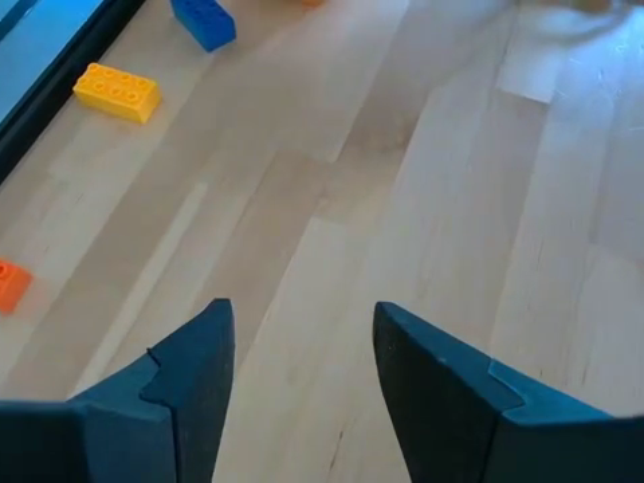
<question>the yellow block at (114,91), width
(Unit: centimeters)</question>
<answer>3.7 cm</answer>
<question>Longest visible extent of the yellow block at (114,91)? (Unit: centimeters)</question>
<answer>6.9 cm</answer>
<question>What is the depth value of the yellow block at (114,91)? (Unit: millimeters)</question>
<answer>363 mm</answer>
